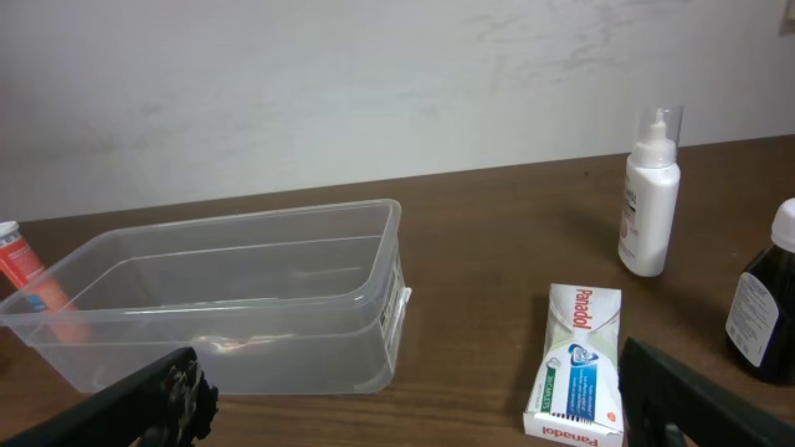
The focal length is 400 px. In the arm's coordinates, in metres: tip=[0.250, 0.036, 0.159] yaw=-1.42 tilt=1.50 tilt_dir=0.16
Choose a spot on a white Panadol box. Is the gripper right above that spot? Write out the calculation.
White Panadol box: at (575, 360)
Spot straight below the gripper: below the picture
Offset right in the picture ≈ 0.087 m
Offset up in the picture ≈ 0.109 m
Picture right, in the arm's axes = (cos(yaw), sin(yaw)) = (cos(-1.42), sin(-1.42)) = (0.150, -0.989)
Picture up, in the arm's axes = (-sin(yaw), cos(yaw)) = (0.989, 0.150)
Move = offset right * picture right + offset up * picture up = 0.087 * (0.150, -0.989) + 0.109 * (0.989, 0.150) = (0.121, -0.070) m
New position = tip + move = (0.250, 0.036) + (0.121, -0.070) = (0.371, -0.034) m
Length of the move = sqrt(0.121^2 + (-0.070)^2) = 0.140 m
Lined up (within 0.02 m)? 0.140 >= 0.02, so no
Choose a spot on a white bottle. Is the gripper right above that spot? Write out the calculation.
White bottle: at (650, 193)
Spot straight below the gripper: below the picture
Offset right in the picture ≈ 0.181 m
Offset up in the picture ≈ 0.213 m
Picture right, in the arm's axes = (cos(yaw), sin(yaw)) = (cos(-1.42), sin(-1.42)) = (0.150, -0.989)
Picture up, in the arm's axes = (-sin(yaw), cos(yaw)) = (0.989, 0.150)
Move = offset right * picture right + offset up * picture up = 0.181 * (0.150, -0.989) + 0.213 * (0.989, 0.150) = (0.238, -0.147) m
New position = tip + move = (0.250, 0.036) + (0.238, -0.147) = (0.488, -0.111) m
Length of the move = sqrt(0.238^2 + (-0.147)^2) = 0.280 m
Lined up (within 0.02 m)? 0.280 >= 0.02, so no
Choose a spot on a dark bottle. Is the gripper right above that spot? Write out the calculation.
Dark bottle: at (764, 309)
Spot straight below the gripper: below the picture
Offset right in the picture ≈ 0.195 m
Offset up in the picture ≈ 0.114 m
Picture right, in the arm's axes = (cos(yaw), sin(yaw)) = (cos(-1.42), sin(-1.42)) = (0.150, -0.989)
Picture up, in the arm's axes = (-sin(yaw), cos(yaw)) = (0.989, 0.150)
Move = offset right * picture right + offset up * picture up = 0.195 * (0.150, -0.989) + 0.114 * (0.989, 0.150) = (0.142, -0.176) m
New position = tip + move = (0.250, 0.036) + (0.142, -0.176) = (0.392, -0.140) m
Length of the move = sqrt(0.142^2 + (-0.176)^2) = 0.226 m
Lined up (within 0.02 m)? 0.226 >= 0.02, so no
